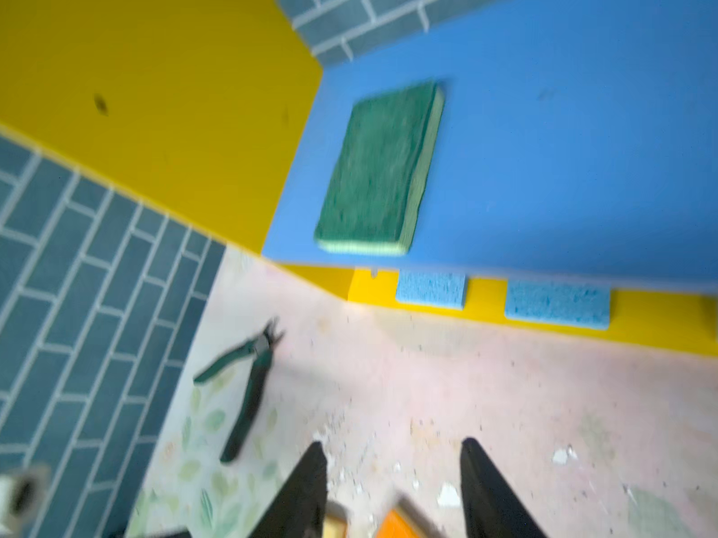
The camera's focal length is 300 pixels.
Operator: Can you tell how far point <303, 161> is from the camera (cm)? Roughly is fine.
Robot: 30 cm
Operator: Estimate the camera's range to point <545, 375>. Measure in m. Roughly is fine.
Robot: 0.25 m
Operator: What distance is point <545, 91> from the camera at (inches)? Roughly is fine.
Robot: 7 in
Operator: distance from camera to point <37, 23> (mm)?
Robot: 179 mm
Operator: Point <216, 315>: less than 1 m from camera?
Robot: yes
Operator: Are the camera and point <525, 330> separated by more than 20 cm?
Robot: yes
